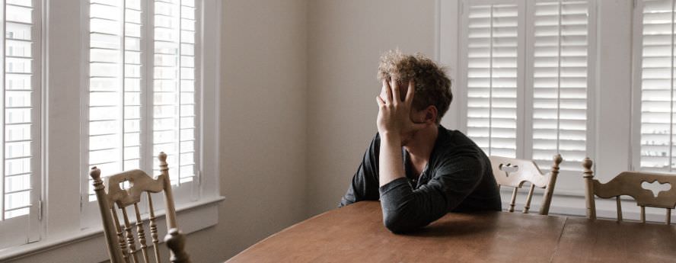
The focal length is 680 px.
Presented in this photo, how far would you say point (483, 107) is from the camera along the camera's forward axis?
3795 millimetres

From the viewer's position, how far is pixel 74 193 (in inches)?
102

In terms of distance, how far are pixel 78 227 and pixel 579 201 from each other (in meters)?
2.53

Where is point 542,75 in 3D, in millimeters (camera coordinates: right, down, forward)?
(1104, -304, 3658)

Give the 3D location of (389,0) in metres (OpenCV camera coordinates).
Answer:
(0.31, -0.78, 4.05)

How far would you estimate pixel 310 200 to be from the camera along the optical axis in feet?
14.3

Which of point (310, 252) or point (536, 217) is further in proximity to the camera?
point (536, 217)

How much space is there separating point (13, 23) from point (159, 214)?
1064 millimetres

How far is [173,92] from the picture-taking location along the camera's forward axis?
3.10 metres

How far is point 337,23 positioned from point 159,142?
5.23 feet

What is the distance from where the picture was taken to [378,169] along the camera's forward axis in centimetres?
239

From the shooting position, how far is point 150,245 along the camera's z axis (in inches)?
117

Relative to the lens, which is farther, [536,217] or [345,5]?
[345,5]

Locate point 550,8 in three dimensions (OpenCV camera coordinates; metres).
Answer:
(1.14, -0.66, 3.63)

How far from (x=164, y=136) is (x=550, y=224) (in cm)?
176

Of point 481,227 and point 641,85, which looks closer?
point 481,227

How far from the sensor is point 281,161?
4074 mm

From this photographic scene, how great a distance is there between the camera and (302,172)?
4316 mm

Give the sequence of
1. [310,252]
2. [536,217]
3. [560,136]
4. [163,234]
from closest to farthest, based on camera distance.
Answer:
[310,252], [536,217], [163,234], [560,136]

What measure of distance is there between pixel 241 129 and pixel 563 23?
1.81 meters

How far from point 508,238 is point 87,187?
5.48 feet

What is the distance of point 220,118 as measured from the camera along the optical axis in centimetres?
344

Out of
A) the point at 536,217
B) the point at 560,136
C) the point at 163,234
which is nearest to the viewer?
the point at 536,217
